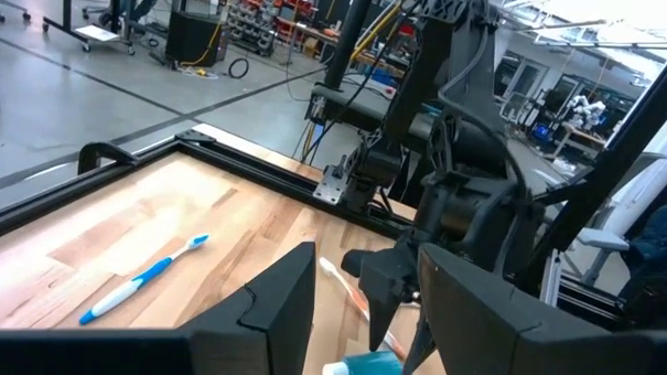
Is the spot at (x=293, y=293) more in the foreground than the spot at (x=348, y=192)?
yes
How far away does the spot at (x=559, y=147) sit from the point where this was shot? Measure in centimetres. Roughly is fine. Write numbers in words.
four hundred fifty centimetres
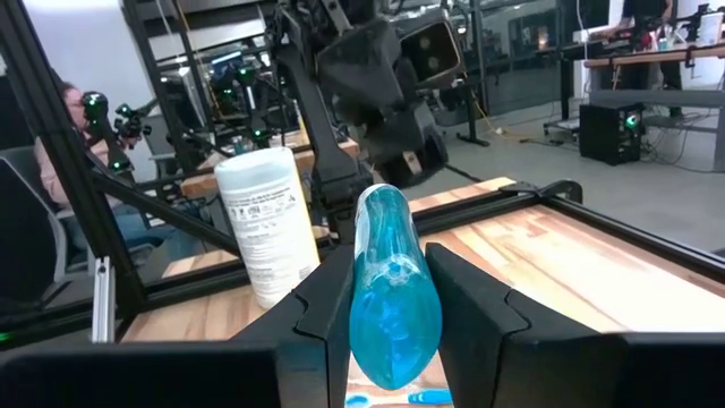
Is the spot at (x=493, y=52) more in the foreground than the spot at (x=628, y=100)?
no
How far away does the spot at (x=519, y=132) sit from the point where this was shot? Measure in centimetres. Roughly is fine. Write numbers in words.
four hundred fifty-five centimetres
